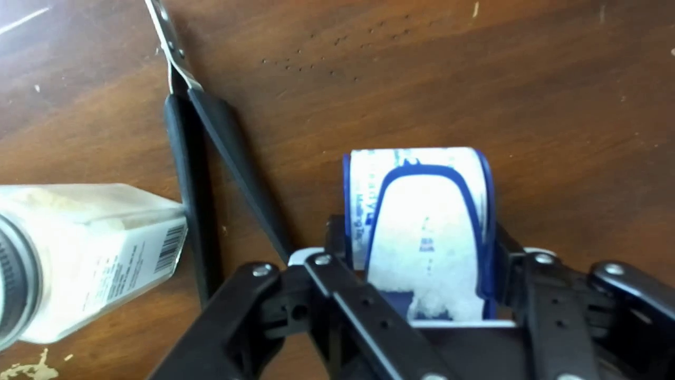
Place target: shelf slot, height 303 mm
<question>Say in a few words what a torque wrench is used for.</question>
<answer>Tightening bolts to a set torque</answer>
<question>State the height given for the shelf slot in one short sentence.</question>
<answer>The shelf slot's height is given as 303 mm.</answer>
<question>the depth at point (536, 342) in cm? No need to be exact.</question>
<answer>8cm</answer>
<question>Out of the spot located at (427, 210) and point (209, 65), which is closer in?</question>
<answer>The spot located at (427, 210)</answer>
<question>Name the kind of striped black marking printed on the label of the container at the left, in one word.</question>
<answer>Barcode</answer>
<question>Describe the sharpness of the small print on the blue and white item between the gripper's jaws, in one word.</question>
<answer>Blurry</answer>
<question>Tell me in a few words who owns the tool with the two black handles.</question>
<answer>Can't tell from the photo</answer>
